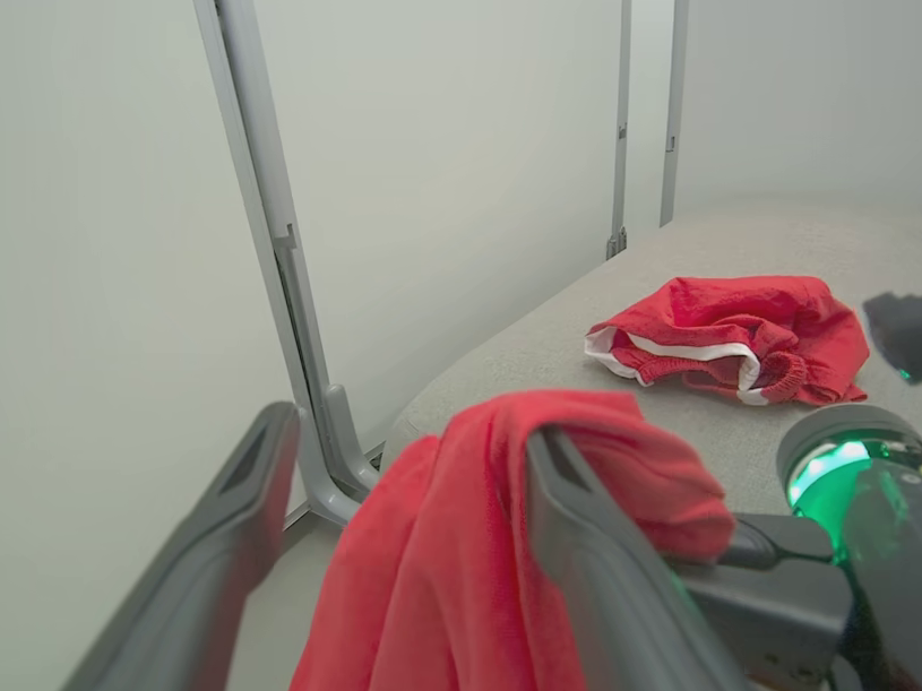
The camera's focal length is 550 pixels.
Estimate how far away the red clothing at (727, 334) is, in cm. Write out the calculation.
Real span ~ 10.3 cm
Edge pixels: (727, 278), (727, 395)
Apparent span = 395 - 278 = 117 px
Depth = focal length * real span / apparent span = 550 * 10.3 / 117 = 48.4 cm
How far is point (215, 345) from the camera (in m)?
0.704
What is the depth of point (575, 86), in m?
1.214
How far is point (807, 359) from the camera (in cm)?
47.0
